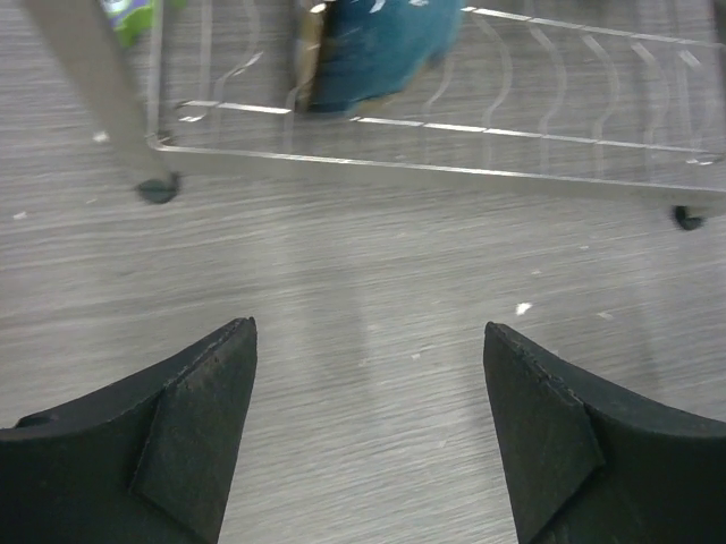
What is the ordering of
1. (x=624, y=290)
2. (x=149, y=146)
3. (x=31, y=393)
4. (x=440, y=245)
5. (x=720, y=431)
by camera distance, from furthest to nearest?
(x=624, y=290)
(x=440, y=245)
(x=31, y=393)
(x=149, y=146)
(x=720, y=431)

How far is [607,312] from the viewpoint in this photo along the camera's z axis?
13.46 inches

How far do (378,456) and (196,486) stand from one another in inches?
8.19

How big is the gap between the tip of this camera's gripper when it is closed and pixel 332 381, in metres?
0.154

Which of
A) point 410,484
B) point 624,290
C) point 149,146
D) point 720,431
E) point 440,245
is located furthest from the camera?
point 624,290

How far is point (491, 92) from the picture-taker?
0.349m

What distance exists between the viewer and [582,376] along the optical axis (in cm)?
9.8

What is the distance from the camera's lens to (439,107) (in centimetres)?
33.8

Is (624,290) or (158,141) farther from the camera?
(624,290)

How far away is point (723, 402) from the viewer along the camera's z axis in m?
0.351

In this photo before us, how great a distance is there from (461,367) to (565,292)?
0.094m

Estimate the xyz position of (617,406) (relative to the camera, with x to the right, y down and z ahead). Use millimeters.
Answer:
(43, 23, 80)

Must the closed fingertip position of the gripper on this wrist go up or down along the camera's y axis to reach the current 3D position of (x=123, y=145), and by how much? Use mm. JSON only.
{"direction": "up", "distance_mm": 76}

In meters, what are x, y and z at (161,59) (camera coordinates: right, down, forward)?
(-0.123, -0.130, 0.303)

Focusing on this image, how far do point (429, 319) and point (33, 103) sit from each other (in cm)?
26.5

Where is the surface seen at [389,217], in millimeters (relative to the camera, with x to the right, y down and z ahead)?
(18, -36, 318)

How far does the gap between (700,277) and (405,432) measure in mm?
258

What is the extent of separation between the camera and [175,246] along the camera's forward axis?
0.288m

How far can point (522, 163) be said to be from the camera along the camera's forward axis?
13.60 inches

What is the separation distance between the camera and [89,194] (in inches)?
11.11

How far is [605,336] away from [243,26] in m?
0.321

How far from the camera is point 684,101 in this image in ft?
1.271

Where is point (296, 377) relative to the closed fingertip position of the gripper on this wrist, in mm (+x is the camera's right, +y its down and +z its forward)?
(-41, 44, 141)

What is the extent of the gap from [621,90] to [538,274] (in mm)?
170

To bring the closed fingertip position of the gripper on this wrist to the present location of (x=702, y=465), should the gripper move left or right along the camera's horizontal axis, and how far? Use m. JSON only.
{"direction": "right", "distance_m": 0.033}

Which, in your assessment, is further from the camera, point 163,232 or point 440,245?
point 440,245

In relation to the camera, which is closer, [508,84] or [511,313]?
[511,313]
